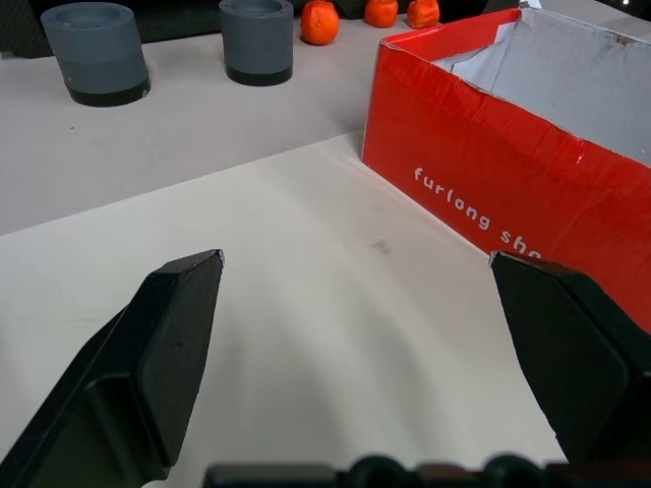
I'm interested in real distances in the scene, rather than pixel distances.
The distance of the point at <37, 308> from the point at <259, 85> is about 26 cm.
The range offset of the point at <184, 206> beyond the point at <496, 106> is 5 cm.
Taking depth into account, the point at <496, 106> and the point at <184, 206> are 17 cm apart.
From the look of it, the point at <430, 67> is 20 cm from the camera.
